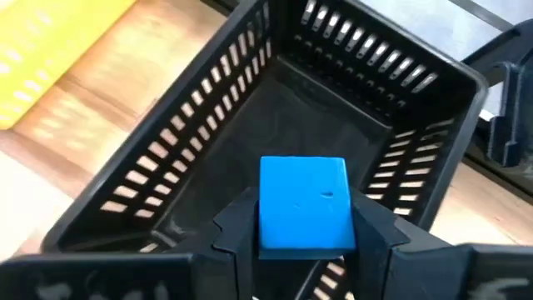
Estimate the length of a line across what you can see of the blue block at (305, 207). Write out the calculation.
True size ≈ 2.9 cm
Endpoints: (259, 207), (350, 207)
Size in pixels = 350 - 259 = 91 px
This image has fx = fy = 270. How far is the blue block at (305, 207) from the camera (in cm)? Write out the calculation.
Depth = focal length · true size / size in pixels = 270 · 2.9 / 91 = 8.6 cm
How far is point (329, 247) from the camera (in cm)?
7.8
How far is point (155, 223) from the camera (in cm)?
13.9
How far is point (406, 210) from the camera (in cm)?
11.6
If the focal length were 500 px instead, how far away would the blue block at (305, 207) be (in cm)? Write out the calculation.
Depth = focal length · true size / size in pixels = 500 · 2.9 / 91 = 15.9 cm
